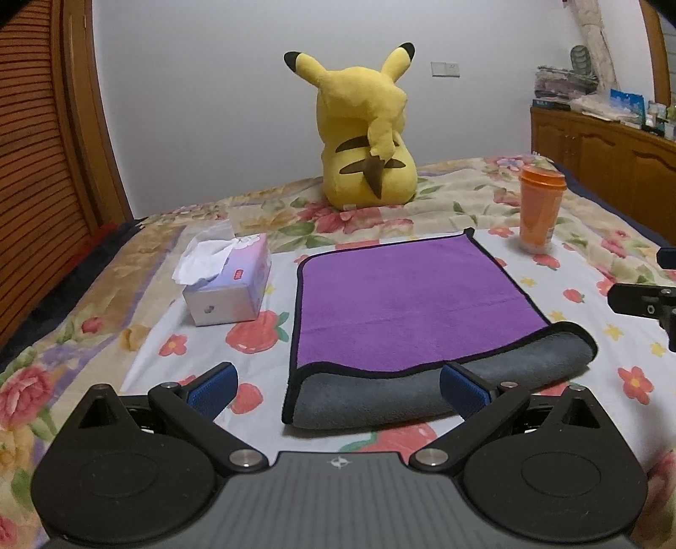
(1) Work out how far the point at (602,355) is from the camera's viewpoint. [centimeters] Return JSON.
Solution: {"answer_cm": 25.3}
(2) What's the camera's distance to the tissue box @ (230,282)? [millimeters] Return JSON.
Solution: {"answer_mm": 362}
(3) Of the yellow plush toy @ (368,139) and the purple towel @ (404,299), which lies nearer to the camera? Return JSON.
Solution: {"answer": "purple towel"}
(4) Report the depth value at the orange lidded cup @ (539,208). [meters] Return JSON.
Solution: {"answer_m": 0.404}
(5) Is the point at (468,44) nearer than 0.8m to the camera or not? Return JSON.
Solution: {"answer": false}
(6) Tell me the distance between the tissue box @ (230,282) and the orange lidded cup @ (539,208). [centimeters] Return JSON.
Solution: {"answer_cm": 45.5}
